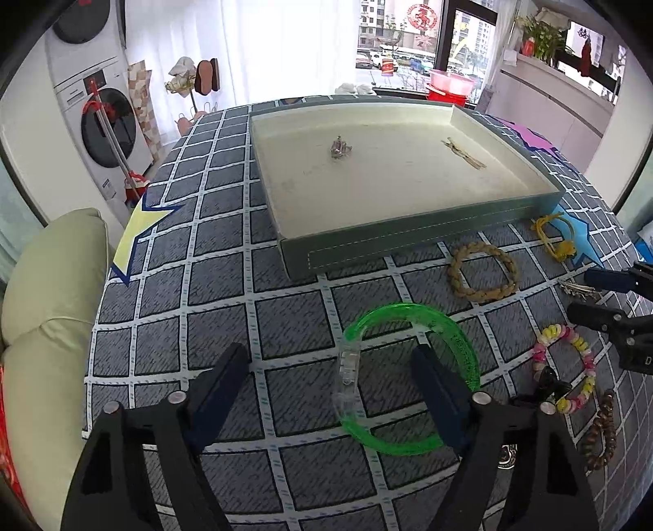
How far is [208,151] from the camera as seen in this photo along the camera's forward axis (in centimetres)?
24.0

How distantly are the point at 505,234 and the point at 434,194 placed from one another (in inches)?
2.74

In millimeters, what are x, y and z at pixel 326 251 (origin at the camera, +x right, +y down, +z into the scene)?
(-1, -14, 129)

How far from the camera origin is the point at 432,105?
0.266m

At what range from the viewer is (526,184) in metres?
0.214

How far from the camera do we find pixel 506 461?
0.259 feet

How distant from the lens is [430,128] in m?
0.271

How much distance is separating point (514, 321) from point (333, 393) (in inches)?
4.73

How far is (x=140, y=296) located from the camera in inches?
5.44

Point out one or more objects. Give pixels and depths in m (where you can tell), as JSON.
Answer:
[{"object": "brown bead bracelet", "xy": [600, 433]}, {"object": "green translucent bangle", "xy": [461, 339]}, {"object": "green tray", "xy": [408, 241], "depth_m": 0.146}, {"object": "cream sofa", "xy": [45, 311]}, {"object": "pale clip", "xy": [463, 153], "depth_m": 0.234}]

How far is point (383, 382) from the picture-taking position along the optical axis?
113 millimetres

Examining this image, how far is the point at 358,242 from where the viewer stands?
0.425 ft

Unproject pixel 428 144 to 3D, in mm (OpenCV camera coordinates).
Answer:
(113, -153, 241)

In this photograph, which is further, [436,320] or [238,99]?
[238,99]

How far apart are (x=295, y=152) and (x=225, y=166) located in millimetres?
72

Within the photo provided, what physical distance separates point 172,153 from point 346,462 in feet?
1.143

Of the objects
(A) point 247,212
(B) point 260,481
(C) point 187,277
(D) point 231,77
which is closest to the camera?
(B) point 260,481

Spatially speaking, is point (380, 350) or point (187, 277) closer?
point (380, 350)
